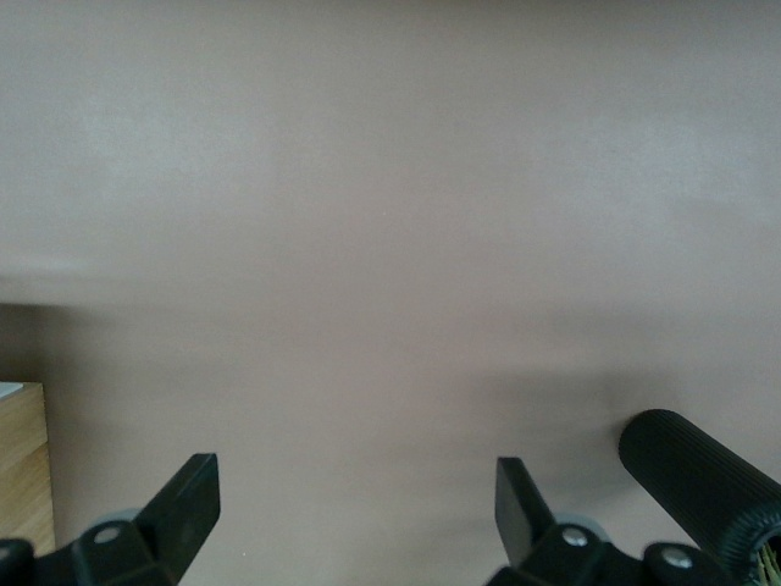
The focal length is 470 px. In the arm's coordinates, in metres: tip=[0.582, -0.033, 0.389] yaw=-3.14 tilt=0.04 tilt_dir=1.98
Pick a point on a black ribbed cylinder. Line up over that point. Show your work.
Black ribbed cylinder: at (702, 481)
Spot straight below the gripper: (376, 296)
Offset right in the image ≈ 0.317 m
Offset up in the image ≈ -0.169 m
Image right, in the arm's axes = (cos(yaw), sin(yaw)) = (cos(-3.14), sin(-3.14)) = (-1.000, -0.002)
Image up, in the arm's axes = (-sin(yaw), cos(yaw)) = (0.002, -1.000)
Move = offset right * image right + offset up * image up = 0.317 * (-1.000, -0.002) + (-0.169) * (0.002, -1.000) = (-0.317, 0.168) m
Goal = tip + move = (0.582, -0.033) + (-0.317, 0.168) = (0.265, 0.135) m
Distance to move = sqrt((-0.317)^2 + 0.168^2) = 0.359 m
Already lined up (within 0.02 m)? 0.359 >= 0.02, so no
